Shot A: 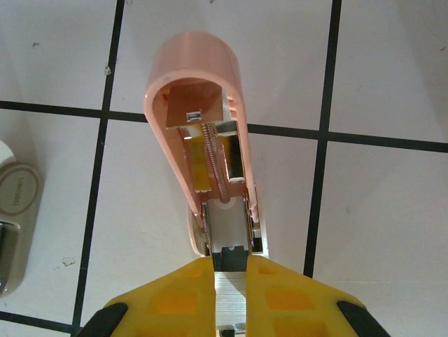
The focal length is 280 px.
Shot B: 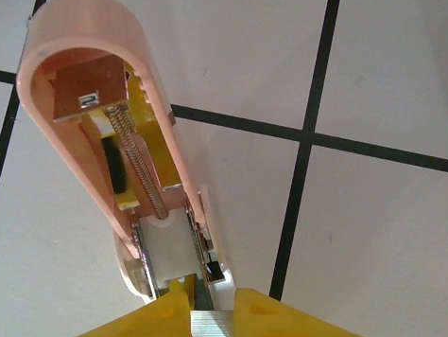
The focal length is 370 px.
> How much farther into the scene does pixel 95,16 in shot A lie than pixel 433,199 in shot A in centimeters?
2.2 cm
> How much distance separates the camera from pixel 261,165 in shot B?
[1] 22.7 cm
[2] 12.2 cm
[2] 12.2 cm
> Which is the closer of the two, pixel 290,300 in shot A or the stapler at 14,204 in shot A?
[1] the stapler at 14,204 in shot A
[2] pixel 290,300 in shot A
[2] pixel 290,300 in shot A
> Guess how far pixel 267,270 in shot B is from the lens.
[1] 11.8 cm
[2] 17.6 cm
[1] 11.8 cm
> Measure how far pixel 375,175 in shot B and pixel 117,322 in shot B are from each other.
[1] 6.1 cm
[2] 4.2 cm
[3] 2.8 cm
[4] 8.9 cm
[4] 8.9 cm
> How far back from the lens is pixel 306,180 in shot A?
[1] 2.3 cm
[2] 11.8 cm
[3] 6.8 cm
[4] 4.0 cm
[2] 11.8 cm
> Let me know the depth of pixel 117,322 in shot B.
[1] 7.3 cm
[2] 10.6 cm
[1] 7.3 cm
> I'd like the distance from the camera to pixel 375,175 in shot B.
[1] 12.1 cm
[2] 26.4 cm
[1] 12.1 cm
